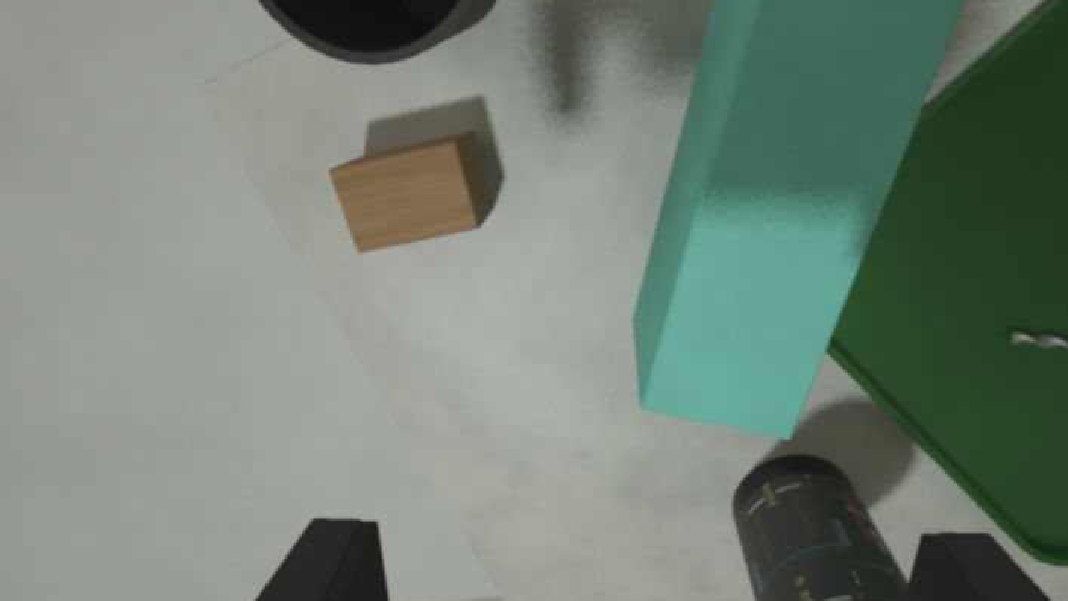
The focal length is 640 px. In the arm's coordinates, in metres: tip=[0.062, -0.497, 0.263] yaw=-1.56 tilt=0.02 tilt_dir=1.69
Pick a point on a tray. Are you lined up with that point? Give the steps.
Tray: at (1062, 248)
Spot straight below the gripper: (621, 261)
Error right in the picture ≈ 0.180 m
Error up in the picture ≈ 0.010 m
Picture right, in the arm's axes = (cos(yaw), sin(yaw)) = (cos(-1.56), sin(-1.56)) = (0.011, -1.000)
Picture up, in the arm's axes = (-sin(yaw), cos(yaw)) = (1.000, 0.011)
Move = error right · picture right + error up · picture up = 0.180 · (0.011, -1.000) + 0.010 · (1.000, 0.011) = (0.012, -0.180) m
New position = tip + move = (0.062, -0.497) + (0.012, -0.180) = (0.074, -0.677) m
Length of the move = √(0.012² + (-0.180)²) = 0.180 m
Lined up (within 0.02 m)? 0.180 ≥ 0.02, so no
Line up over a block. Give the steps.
Block: at (783, 179)
Spot straight below the gripper: (621, 261)
Error right in the picture ≈ 0.043 m
Error up in the picture ≈ 0.050 m
Picture right, in the arm's axes = (cos(yaw), sin(yaw)) = (cos(-1.56), sin(-1.56)) = (0.011, -1.000)
Picture up, in the arm's axes = (-sin(yaw), cos(yaw)) = (1.000, 0.011)
Move = error right · picture right + error up · picture up = 0.043 · (0.011, -1.000) + 0.050 · (1.000, 0.011) = (0.050, -0.042) m
New position = tip + move = (0.062, -0.497) + (0.050, -0.042) = (0.112, -0.539) m
Length of the move = √(0.050² + (-0.042)²) = 0.065 m
Lined up to begin with (within 0.02 m)? 0.065 ≥ 0.02, so no
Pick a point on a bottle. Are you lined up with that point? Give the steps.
Bottle: at (822, 580)
Spot straight below the gripper: (621, 261)
Error right in the picture ≈ 0.077 m
Error up in the picture ≈ -0.099 m
Picture right, in the arm's axes = (cos(yaw), sin(yaw)) = (cos(-1.56), sin(-1.56)) = (0.011, -1.000)
Picture up, in the arm's axes = (-sin(yaw), cos(yaw)) = (1.000, 0.011)
Move = error right · picture right + error up · picture up = 0.077 · (0.011, -1.000) + (-0.099) · (1.000, 0.011) = (-0.098, -0.078) m
New position = tip + move = (0.062, -0.497) + (-0.098, -0.078) = (-0.036, -0.575) m
Length of the move = √((-0.098)² + (-0.078)²) = 0.125 m
Lined up (within 0.02 m)? 0.125 ≥ 0.02, so no
